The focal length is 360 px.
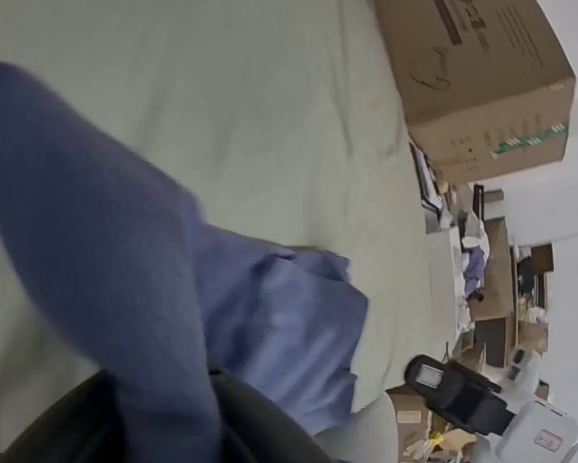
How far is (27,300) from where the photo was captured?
0.507 feet

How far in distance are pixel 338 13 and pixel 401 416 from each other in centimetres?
140.6

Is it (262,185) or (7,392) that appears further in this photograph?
(262,185)

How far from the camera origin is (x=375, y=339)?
554mm

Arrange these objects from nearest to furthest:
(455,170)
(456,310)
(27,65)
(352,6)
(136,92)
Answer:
(27,65) → (136,92) → (352,6) → (456,310) → (455,170)

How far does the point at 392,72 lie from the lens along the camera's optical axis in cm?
95.1

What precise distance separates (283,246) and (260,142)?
0.337 feet

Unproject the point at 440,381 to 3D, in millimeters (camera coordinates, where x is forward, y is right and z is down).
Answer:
(321, 151, 140)

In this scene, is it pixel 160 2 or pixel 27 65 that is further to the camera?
pixel 160 2

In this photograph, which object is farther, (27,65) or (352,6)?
(352,6)

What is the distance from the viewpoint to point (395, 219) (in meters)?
0.69

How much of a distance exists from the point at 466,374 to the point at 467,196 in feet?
4.64

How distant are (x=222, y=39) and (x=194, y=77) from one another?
74 millimetres

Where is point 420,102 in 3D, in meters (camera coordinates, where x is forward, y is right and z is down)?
(0.923, 0.372, -0.327)

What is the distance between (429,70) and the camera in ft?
3.02

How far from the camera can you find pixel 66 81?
18.2 cm

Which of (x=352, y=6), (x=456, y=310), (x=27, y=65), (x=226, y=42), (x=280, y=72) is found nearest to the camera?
(x=27, y=65)

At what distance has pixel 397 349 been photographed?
65.1 cm

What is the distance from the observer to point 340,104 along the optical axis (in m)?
0.55

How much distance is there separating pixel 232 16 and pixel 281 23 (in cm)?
11.5

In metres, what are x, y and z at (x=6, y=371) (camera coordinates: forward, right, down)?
(0.140, -0.138, 0.079)

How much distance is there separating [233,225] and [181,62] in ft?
0.47

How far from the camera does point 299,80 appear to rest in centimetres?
44.3
